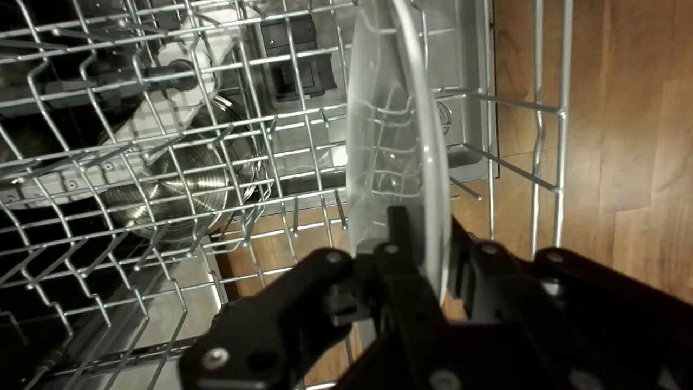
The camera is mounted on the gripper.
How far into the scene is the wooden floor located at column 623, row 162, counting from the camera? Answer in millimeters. About 1075 millimeters
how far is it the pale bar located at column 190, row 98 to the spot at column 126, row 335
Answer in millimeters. About 275 millimeters
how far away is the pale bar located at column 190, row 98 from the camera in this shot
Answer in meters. About 0.380 meters
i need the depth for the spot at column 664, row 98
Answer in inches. About 40.2 inches
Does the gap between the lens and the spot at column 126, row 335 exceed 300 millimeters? Yes
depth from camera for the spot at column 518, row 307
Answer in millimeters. About 93 millimeters
